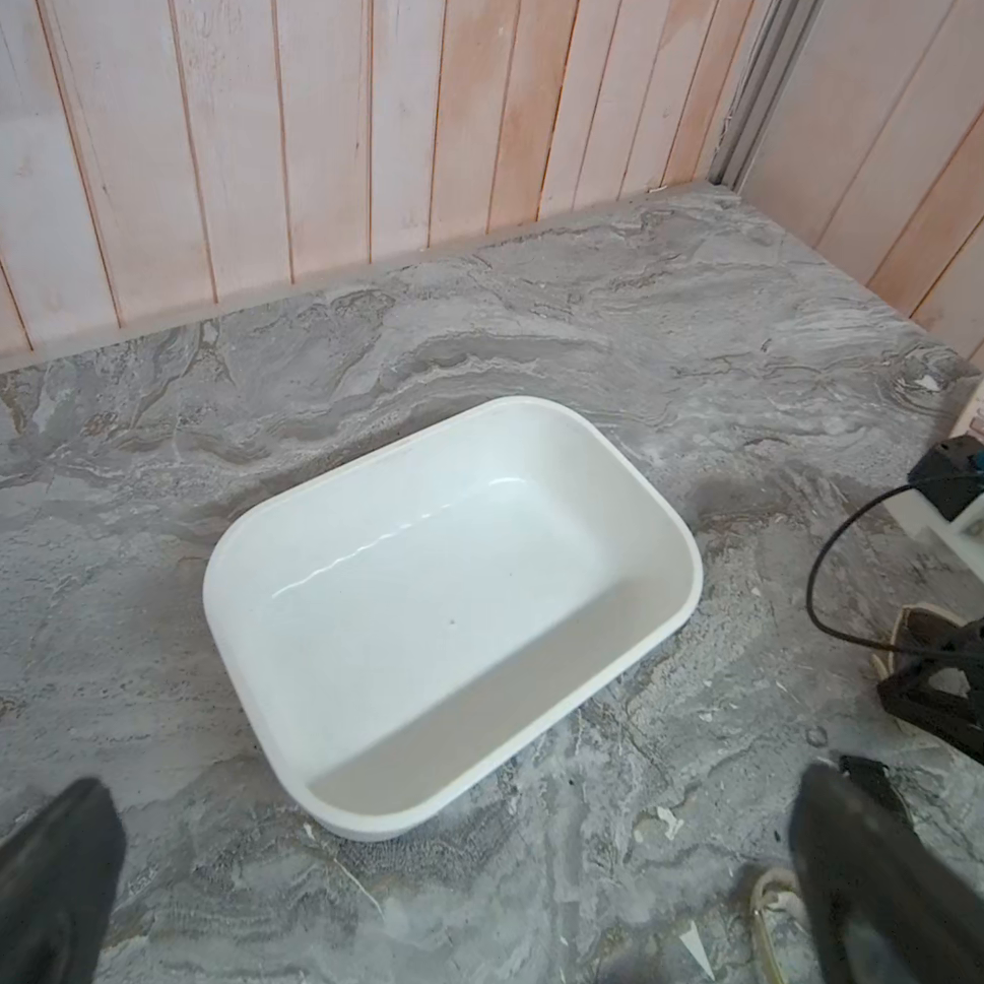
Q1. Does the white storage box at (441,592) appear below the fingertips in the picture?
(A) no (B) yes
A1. (A) no

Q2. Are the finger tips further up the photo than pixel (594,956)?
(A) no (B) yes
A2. (B) yes

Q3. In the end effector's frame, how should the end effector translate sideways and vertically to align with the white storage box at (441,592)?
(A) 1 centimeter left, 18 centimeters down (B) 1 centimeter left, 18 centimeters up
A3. (A) 1 centimeter left, 18 centimeters down

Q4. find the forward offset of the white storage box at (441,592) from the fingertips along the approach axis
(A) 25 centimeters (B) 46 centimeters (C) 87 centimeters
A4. (A) 25 centimeters

